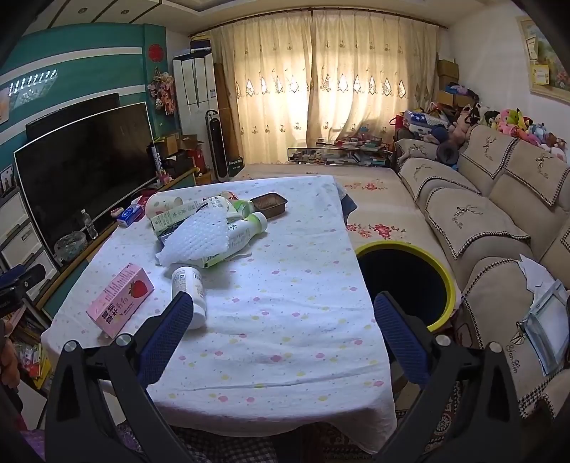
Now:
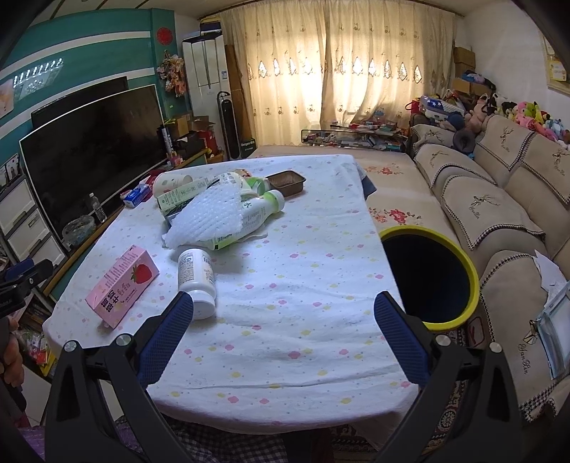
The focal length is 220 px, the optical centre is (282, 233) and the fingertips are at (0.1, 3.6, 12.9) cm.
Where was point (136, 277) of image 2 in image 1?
[133, 292]
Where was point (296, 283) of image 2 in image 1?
[277, 296]
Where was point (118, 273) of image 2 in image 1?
[117, 288]
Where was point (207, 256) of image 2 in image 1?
[198, 274]
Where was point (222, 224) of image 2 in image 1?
[210, 245]
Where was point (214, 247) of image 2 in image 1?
[203, 265]
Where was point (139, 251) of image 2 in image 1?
[136, 268]
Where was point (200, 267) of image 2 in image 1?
[192, 283]
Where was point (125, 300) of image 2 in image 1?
[123, 312]
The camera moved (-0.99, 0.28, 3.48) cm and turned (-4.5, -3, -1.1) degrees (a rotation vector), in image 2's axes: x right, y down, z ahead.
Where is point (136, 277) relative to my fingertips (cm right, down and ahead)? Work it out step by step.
Same point in image 1: (133, 292)
Lens distortion: too large to triangulate
Depth by eye ≈ 25.7 cm
Right of the camera ≈ -20.9 cm
Down from the camera ≈ 6.2 cm
From the fingertips = (right, down, depth) - fingertips = (-20.9, 6.2, 25.7) - (0.1, 3.6, 12.9) = (-21.0, 2.6, 12.8) cm
Between the fingers? no
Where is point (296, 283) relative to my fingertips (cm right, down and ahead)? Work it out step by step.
Same point in image 1: (277, 296)
Lens distortion: small
Without the rotation = (277, 296) rotated by (4.5, 3, 1.1) degrees = (287, 278)
Disparity in x = 287 - 296 = -9 px, too small to triangulate
Depth by eye ≈ 26.9 cm
Right of the camera = (x - centre x) · depth / focal length = (296 - 282) · 26.9 / 220 = 1.7 cm
Down from the camera = (y - centre y) · depth / focal length = (283 - 233) · 26.9 / 220 = 6.1 cm
From the fingertips = (right, down, depth) - fingertips = (1.7, 6.1, 26.9) - (0.1, 3.6, 12.9) = (1.6, 2.5, 14.0) cm
Between the fingers? no
